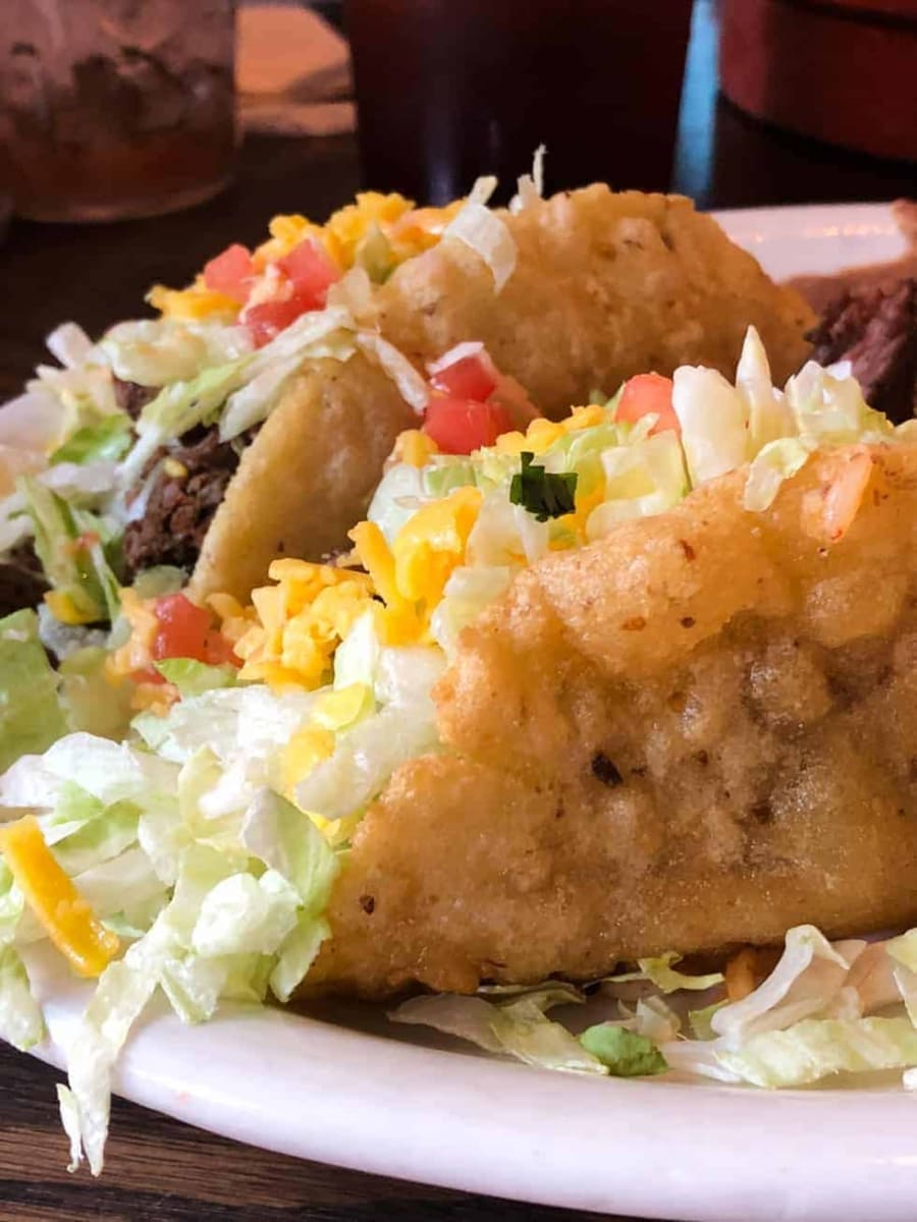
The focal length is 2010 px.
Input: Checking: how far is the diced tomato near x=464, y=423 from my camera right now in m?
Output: I'd say 0.363 meters.
